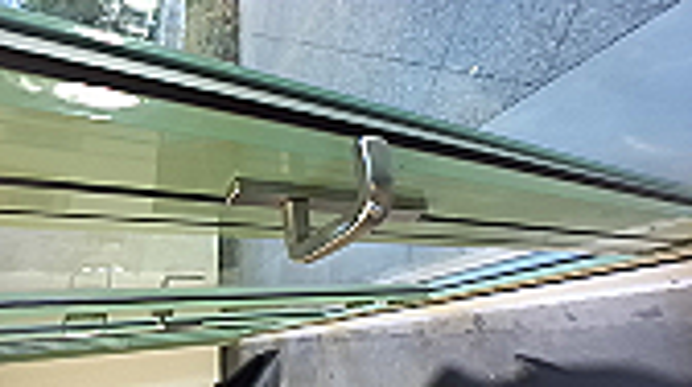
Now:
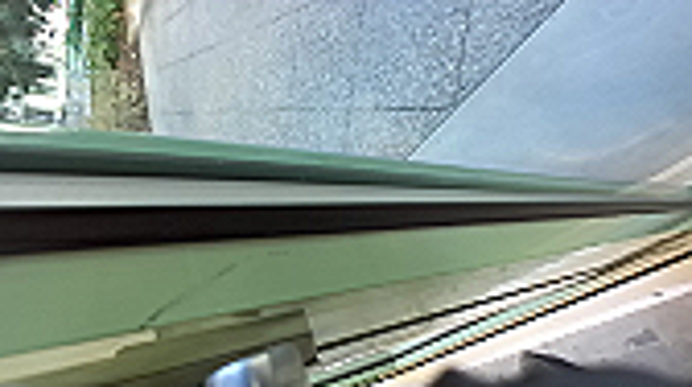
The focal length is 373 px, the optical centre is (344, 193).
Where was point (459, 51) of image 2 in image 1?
[562, 31]
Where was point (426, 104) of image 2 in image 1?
[516, 77]
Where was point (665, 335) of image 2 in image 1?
[669, 314]
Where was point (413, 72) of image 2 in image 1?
[512, 42]
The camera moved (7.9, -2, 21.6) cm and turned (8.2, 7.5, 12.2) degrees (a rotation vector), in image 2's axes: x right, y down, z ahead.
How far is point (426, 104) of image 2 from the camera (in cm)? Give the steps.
In image 1: (516, 77)
Lens distortion: small
Without the rotation = (516, 77) rotated by (-8.2, -7.5, -12.2) degrees = (435, 111)
Disparity in x = 435 − 426 = 9 px, too small to triangulate
Estimated depth ≈ 127.1 cm
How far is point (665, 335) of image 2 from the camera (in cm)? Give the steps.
In image 1: (669, 314)
Lens distortion: small
Without the rotation = (669, 314) rotated by (-8.2, -7.5, -12.2) degrees = (625, 296)
Disparity in x = 625 − 665 = -40 px
Pixels from centre = 625 − 344 = 281 px
Depth = (focal length × move right − pixels from centre × move ahead) / disparity = (373 × 7.9 − 281 × 21.6) / (-40) = (2946.7 − 6069.6) / (-40) = -3122.9 / (-40) = 78.1 cm
